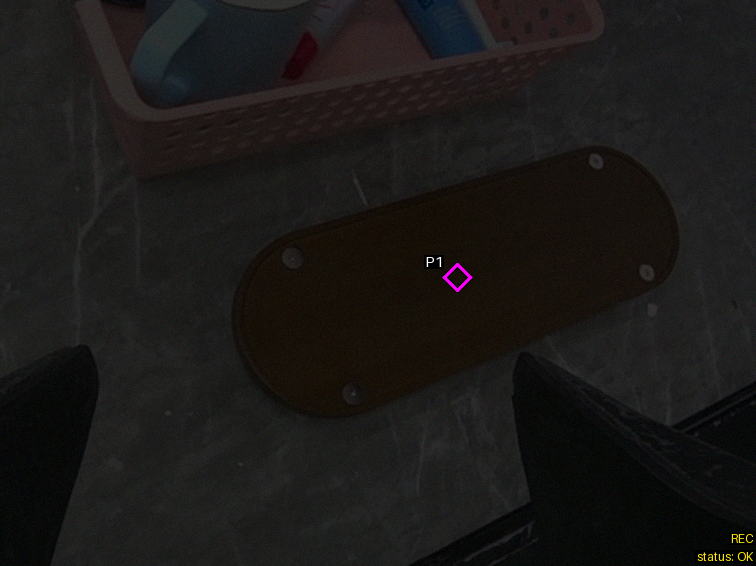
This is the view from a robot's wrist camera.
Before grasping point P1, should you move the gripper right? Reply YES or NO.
YES.
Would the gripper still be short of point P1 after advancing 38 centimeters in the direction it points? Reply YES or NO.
NO.
